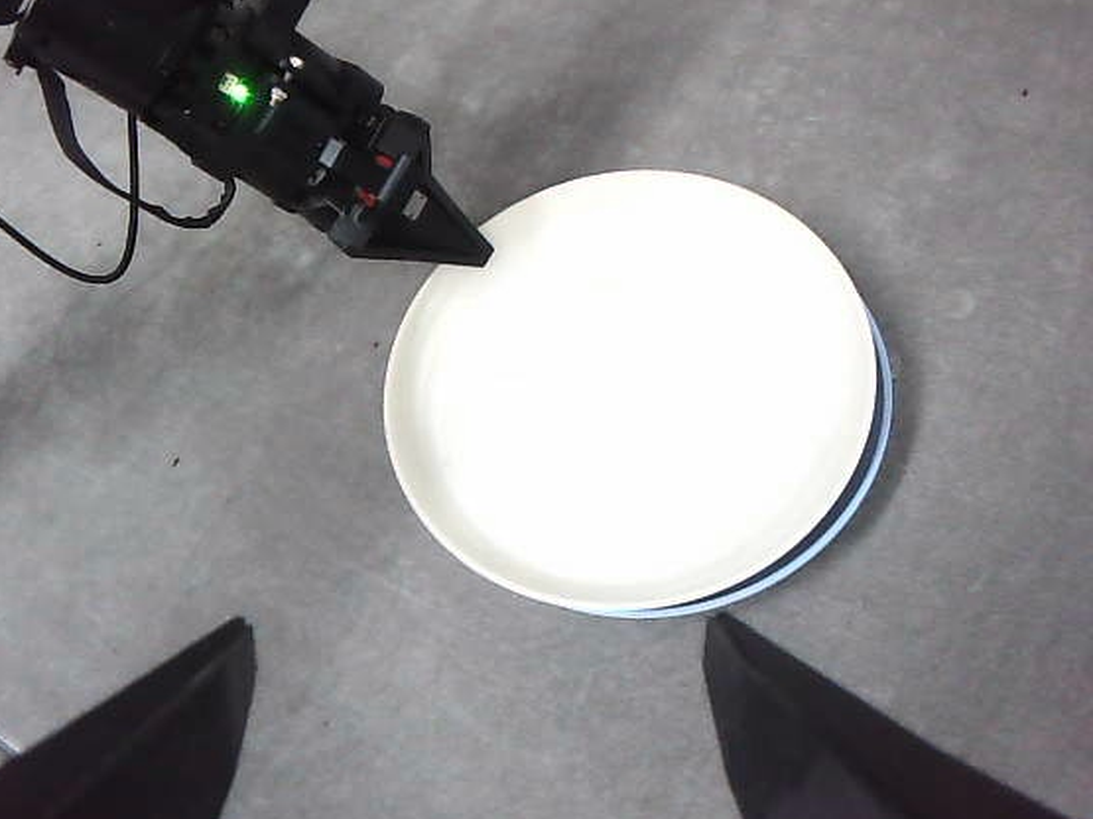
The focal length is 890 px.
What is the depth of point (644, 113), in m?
0.486
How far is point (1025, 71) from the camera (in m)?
0.434
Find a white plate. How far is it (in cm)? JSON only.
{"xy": [631, 406], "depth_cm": 40.2}
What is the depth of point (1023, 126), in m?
0.421
